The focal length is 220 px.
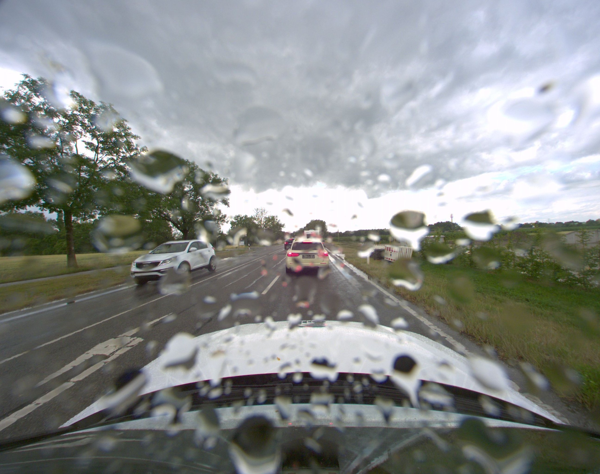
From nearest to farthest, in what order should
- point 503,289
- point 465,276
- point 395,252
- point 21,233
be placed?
point 503,289, point 465,276, point 395,252, point 21,233

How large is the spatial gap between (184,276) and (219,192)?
22226 millimetres

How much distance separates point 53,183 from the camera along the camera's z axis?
11.5 m

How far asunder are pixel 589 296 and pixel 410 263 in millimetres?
8014

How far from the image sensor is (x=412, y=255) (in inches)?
631

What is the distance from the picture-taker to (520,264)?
7.91 meters

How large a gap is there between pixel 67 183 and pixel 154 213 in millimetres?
13883

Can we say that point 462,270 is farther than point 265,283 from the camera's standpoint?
Yes

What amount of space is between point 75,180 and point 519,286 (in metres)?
21.2

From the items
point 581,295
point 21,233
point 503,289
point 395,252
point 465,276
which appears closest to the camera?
point 581,295

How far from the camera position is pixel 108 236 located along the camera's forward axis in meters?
67.4

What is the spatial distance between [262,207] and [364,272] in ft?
213

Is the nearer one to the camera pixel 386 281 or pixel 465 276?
pixel 386 281

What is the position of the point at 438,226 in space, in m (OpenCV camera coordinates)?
(7.83, -0.52, 13.06)

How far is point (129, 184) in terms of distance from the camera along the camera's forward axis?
762 inches

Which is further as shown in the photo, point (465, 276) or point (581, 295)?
point (465, 276)

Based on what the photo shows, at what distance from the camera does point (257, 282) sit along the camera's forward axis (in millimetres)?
7659

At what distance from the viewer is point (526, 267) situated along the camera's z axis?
777cm

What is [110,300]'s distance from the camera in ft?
20.6

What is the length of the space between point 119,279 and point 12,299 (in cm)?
358

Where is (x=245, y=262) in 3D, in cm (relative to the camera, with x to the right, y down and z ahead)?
(-387, 176, 1487)

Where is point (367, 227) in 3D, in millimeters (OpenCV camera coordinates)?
(3252, -394, 11573)

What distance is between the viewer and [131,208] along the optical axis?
1788 cm
